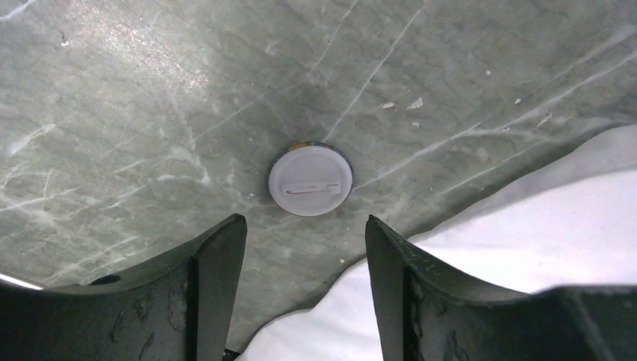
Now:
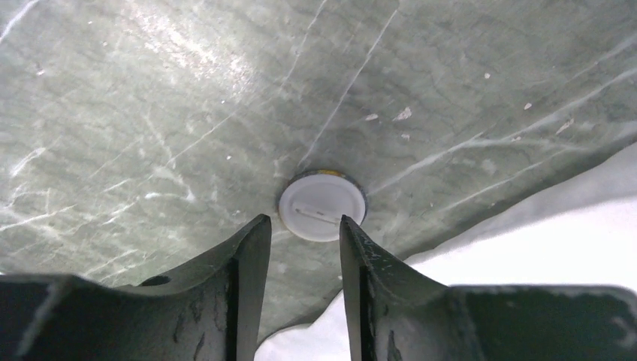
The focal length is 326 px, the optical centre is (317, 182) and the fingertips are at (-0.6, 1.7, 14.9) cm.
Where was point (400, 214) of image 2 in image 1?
[403, 197]
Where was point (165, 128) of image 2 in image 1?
[190, 108]
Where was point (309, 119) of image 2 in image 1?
[332, 105]
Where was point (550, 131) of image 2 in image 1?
[533, 124]
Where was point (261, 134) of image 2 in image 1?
[285, 117]
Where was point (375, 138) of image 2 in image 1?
[389, 124]
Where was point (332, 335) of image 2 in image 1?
[331, 319]
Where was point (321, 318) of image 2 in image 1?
[321, 304]
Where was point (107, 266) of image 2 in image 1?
[103, 255]
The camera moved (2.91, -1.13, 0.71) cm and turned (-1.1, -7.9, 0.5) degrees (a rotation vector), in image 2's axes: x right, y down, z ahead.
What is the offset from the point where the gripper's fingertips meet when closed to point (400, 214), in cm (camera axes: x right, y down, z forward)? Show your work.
Match in image 1: (403, 197)
Lens distortion: small
Corrected for the turn = (403, 197) rotated by (1.1, 7.9, -0.5) degrees = (453, 190)
Shift in x = 453 - 400 = 53 px
Pixels from centre = 453 - 317 = 136 px
Depth = (focal length * move right - pixels from centre * move ahead) / shift = (326 * 2.91 - 136 * 0.71) / 53 = (948.66 - 96.56) / 53 = 852.1 / 53 = 16.1 cm
Right of the camera = (x - centre x) * depth / focal length = (400 - 317) * 16.1 / 326 = 4.1 cm
Down from the camera = (y - centre y) * depth / focal length = (214 - 182) * 16.1 / 326 = 1.6 cm
From the fingertips = (right, down, depth) - fingertips = (4.1, 1.6, 16.1) - (-0.6, 1.7, 14.9) = (4.7, -0.1, 1.2) cm
Is that point where the fingertips would close? maybe
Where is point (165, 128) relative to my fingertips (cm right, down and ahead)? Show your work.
Match in image 1: (190, 108)
Lens distortion: small
Corrected for the turn = (190, 108) rotated by (1.1, 7.9, -0.5) degrees = (238, 106)
Shift in x = 238 - 165 = 73 px
Pixels from centre = 238 - 317 = -79 px
Depth = (focal length * move right - pixels from centre * move ahead) / shift = (326 * 2.91 - (-79) * 0.71) / 73 = (948.66 - (-56.09)) / 73 = 1004.75 / 73 = 13.8 cm
Right of the camera = (x - centre x) * depth / focal length = (165 - 317) * 13.8 / 326 = -6.4 cm
Down from the camera = (y - centre y) * depth / focal length = (128 - 182) * 13.8 / 326 = -2.3 cm
From the fingertips = (right, down, depth) - fingertips = (-6.4, -2.3, 13.8) - (-0.6, 1.7, 14.9) = (-5.8, -4.0, -1.1) cm
Is that point where the fingertips would close? no
